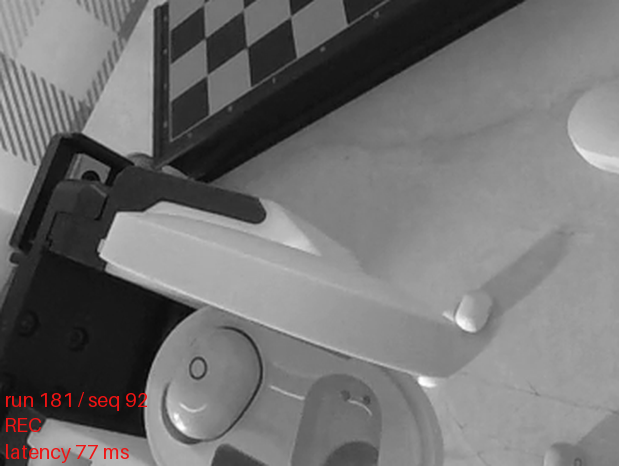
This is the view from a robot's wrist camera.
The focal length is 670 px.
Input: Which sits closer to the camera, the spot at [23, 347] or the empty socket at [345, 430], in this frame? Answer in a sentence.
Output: That's the empty socket at [345, 430].
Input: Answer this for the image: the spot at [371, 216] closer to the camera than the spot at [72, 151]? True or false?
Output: false
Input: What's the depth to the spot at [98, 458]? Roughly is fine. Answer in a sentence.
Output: That's 133 mm.
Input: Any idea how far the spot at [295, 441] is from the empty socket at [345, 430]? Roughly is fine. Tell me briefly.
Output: About 9 mm, straight-line.
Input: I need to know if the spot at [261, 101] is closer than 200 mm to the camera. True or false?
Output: false
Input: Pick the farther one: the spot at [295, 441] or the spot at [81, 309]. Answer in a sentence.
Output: It's the spot at [81, 309].
